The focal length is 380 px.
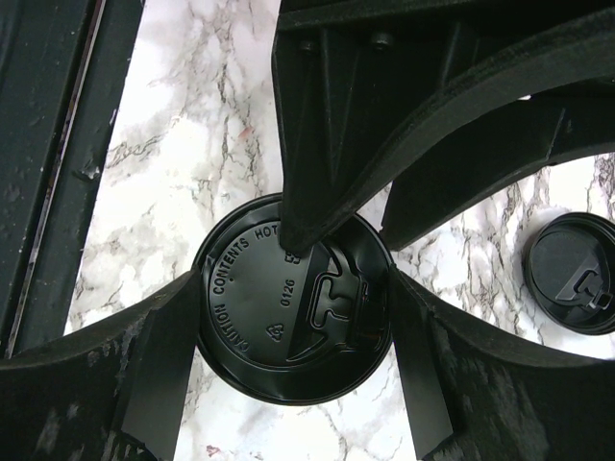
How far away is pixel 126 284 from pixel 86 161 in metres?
0.092

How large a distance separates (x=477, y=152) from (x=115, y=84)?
0.823 feet

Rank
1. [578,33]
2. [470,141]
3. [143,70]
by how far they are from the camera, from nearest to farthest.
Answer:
[578,33], [470,141], [143,70]

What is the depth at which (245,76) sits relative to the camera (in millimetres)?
283

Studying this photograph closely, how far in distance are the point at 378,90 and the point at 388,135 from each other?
1.5 cm

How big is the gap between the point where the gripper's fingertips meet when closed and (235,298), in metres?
0.024

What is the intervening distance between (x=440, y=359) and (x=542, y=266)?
0.830 ft

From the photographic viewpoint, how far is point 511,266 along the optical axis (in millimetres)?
294

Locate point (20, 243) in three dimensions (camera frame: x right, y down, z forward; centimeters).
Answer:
(-19.4, 0.7, 25.0)

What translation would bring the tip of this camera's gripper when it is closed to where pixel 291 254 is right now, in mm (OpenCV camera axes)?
(-1, -11, 1)

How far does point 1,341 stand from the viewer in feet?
0.796

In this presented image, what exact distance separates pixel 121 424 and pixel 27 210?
0.233 metres

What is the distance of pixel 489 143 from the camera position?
0.514 ft

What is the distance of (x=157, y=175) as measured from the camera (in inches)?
10.47

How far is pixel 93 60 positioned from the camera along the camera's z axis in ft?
0.891

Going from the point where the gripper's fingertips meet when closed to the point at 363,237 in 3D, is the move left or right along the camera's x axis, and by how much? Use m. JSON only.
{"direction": "right", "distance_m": 0.028}

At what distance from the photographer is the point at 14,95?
25.9 cm

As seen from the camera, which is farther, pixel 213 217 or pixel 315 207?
pixel 213 217

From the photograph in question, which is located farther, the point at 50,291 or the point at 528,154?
the point at 50,291

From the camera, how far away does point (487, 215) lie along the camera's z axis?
0.296 meters

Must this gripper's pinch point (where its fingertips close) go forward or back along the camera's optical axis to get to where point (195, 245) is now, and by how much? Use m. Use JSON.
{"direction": "forward", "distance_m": 0.115}

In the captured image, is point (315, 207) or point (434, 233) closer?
point (315, 207)

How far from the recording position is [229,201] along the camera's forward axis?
270 mm

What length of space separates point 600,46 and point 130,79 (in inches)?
11.23

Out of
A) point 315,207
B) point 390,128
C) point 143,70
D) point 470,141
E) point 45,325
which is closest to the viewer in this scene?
point 390,128

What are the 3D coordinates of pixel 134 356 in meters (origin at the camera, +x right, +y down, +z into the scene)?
(-0.042, 0.030, 0.090)

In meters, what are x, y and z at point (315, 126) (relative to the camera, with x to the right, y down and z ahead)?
(0.002, -0.037, 0.131)
